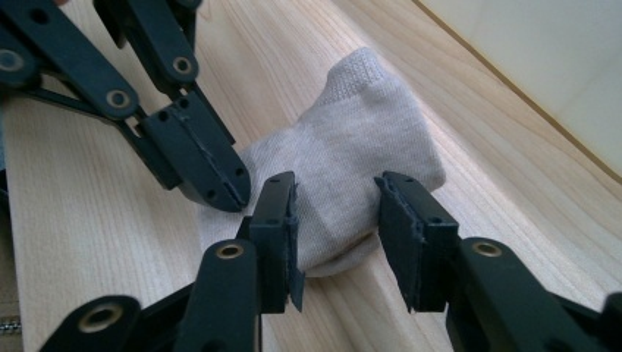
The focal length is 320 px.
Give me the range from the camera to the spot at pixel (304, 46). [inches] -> ~7.1 inches
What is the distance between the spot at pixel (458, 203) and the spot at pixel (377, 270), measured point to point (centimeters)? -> ~4.5 centimeters
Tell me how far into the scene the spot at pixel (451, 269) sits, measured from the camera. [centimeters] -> ~7.0 centimeters
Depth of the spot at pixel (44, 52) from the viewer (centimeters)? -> ~8.0 centimeters
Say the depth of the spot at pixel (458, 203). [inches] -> ~5.2 inches
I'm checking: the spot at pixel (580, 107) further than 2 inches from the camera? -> yes
